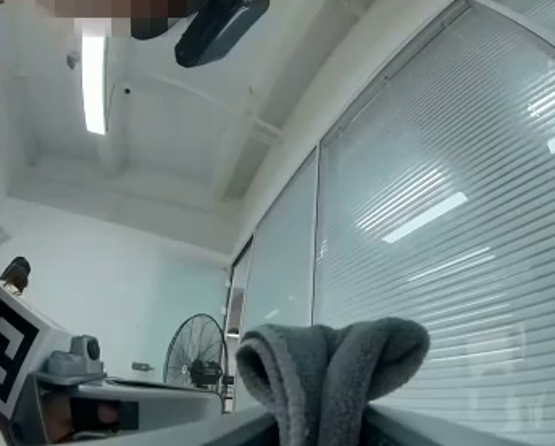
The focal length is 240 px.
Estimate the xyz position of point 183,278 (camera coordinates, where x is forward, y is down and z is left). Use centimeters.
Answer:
(256.5, 56.3, 103.4)

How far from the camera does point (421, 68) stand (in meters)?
0.80

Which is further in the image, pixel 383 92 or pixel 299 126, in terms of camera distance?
pixel 299 126

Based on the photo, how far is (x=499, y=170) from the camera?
0.41m

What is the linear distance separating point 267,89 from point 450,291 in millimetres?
2306

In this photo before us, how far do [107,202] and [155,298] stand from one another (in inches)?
48.10

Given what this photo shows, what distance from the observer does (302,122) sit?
6.380 ft

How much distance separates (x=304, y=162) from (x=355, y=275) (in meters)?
1.01

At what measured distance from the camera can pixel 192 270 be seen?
8.703 ft

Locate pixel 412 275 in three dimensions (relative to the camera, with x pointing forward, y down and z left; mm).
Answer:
(537, 121, -336)

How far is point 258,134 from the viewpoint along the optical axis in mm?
2572

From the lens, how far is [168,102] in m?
2.35

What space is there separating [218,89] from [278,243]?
1.62 meters

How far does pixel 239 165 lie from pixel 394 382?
301.3 centimetres

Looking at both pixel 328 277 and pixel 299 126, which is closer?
pixel 328 277

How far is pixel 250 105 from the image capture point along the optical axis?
2346 mm

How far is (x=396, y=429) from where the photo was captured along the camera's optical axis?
0.05 m

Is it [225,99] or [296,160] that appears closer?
[296,160]

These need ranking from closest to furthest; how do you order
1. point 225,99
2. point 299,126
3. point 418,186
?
point 418,186 < point 299,126 < point 225,99

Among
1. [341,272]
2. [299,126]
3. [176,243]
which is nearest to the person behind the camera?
[341,272]

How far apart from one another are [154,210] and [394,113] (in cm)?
268.4

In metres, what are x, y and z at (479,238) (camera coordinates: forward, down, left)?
(0.403, 0.010, -0.417)

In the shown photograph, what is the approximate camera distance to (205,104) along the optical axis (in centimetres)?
237.7
